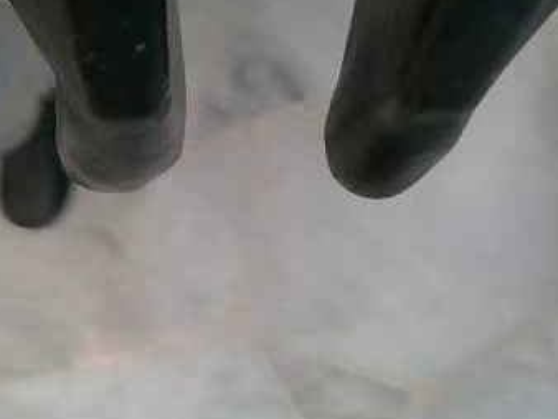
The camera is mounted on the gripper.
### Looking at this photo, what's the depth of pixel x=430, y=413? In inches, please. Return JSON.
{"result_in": 25.0}

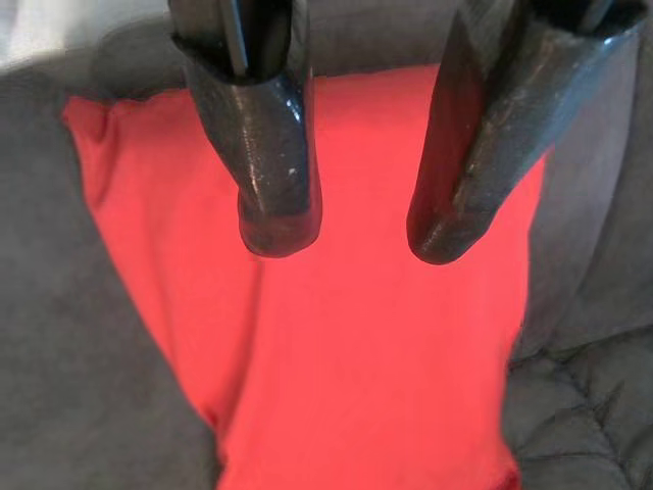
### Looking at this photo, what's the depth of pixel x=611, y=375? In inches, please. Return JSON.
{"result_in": 25.8}

